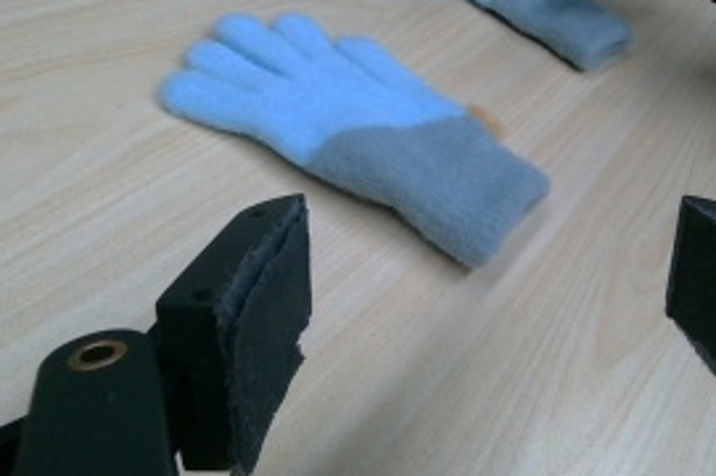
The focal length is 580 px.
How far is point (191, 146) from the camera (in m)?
0.183
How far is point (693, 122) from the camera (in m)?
0.302
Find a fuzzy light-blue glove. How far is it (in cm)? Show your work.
Location: (315, 93)
Opposite edges: (200, 40), (527, 209)
Size in the image = sqrt((527 - 200)^2 + (209 - 40)^2) = 368 px
Real size ≈ 13.2 cm
Distance = focal length * real size / size in the image = 580 * 13.2 / 368 = 20.8 cm
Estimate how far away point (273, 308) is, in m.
0.084
